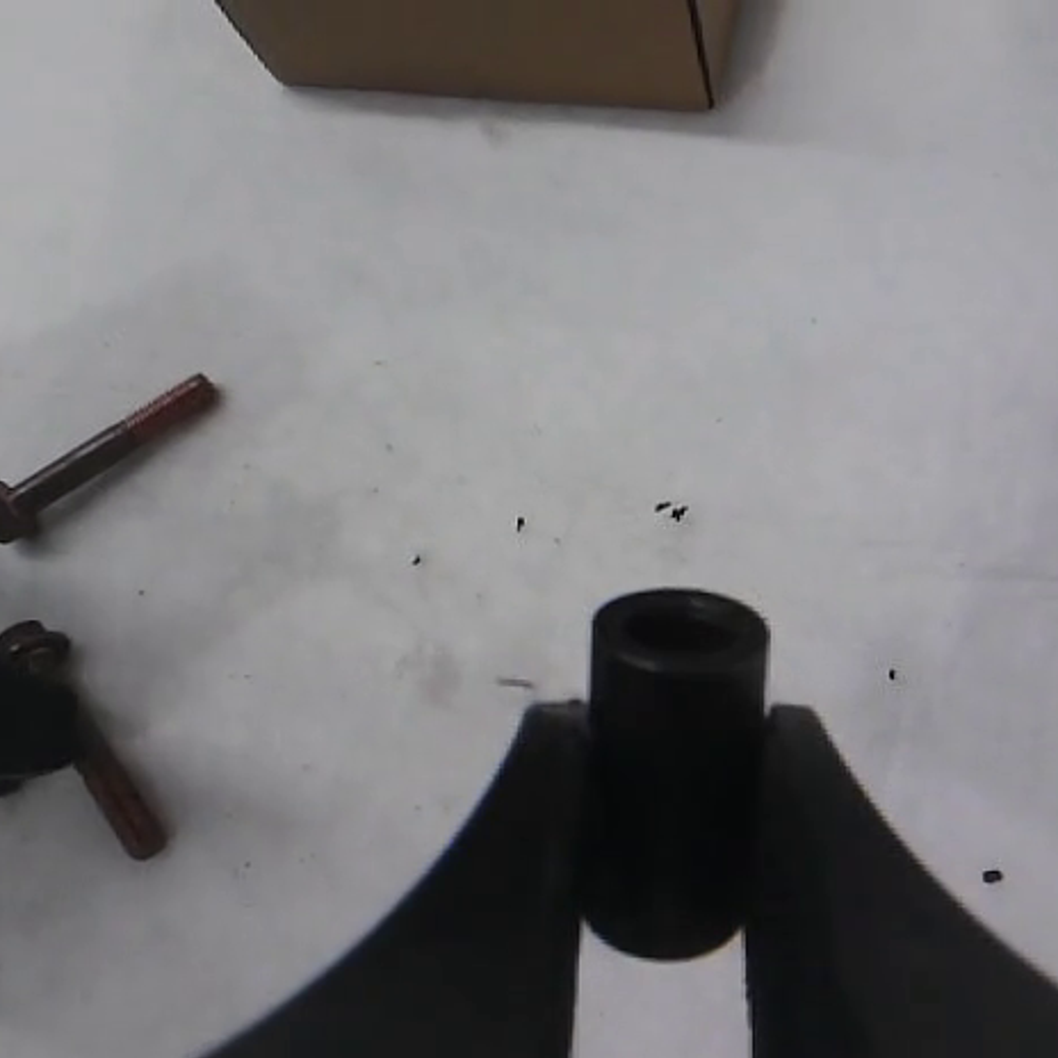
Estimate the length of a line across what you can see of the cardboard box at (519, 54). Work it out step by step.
Actual span ≈ 15.0 cm
Edge pixels: (258, 54), (726, 54)
Span in the image = 726 − 258 = 468 px
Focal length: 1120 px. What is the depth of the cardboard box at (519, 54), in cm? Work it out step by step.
Distance = focal length × actual span ÷ span in the image = 1120 × 15.0 ÷ 468 = 35.9 cm
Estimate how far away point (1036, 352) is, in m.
0.300
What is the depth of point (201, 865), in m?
0.288
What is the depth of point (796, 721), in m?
0.116
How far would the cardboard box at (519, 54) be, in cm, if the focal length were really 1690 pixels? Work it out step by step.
Distance = focal length × actual span ÷ span in the image = 1690 × 15.0 ÷ 468 = 54.2 cm
